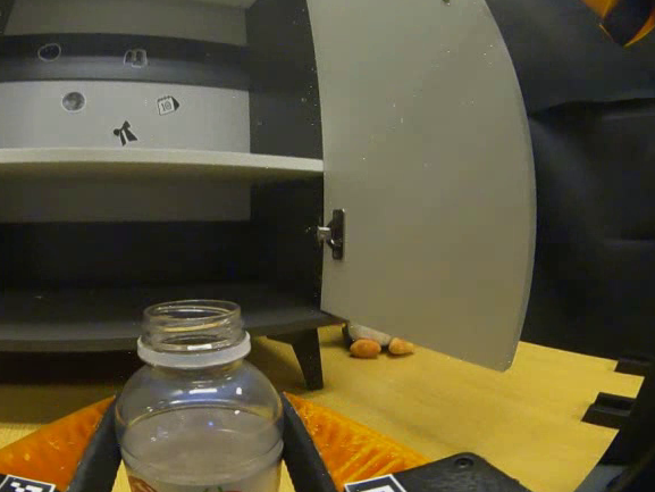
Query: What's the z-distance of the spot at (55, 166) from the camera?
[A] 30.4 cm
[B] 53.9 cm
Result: [A]
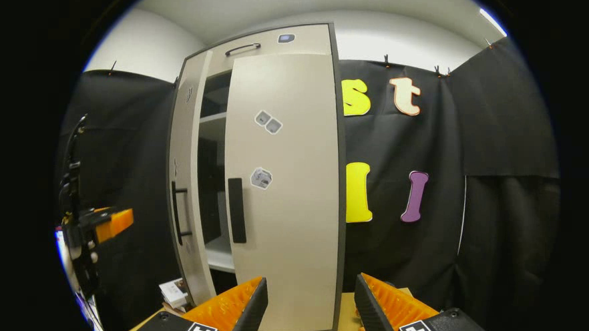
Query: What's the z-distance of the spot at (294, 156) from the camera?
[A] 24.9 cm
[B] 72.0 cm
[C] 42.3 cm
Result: [C]
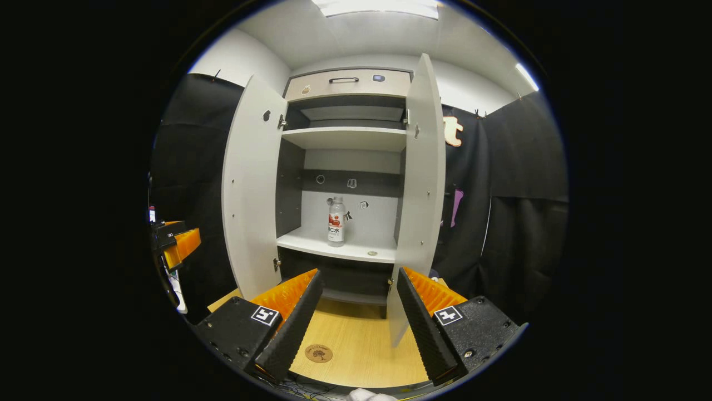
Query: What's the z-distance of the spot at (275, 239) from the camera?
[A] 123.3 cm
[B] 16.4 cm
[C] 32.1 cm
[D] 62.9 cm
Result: [D]
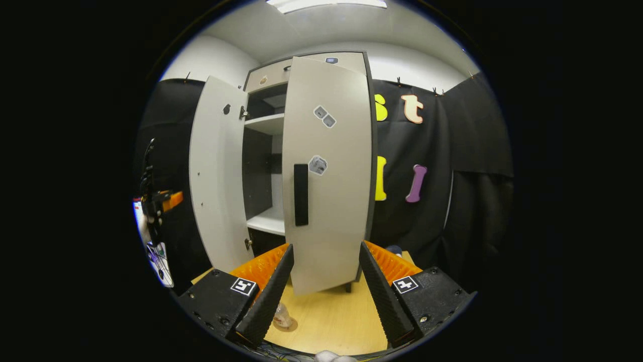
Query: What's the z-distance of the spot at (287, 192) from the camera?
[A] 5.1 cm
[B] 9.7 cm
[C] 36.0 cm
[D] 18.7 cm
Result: [C]
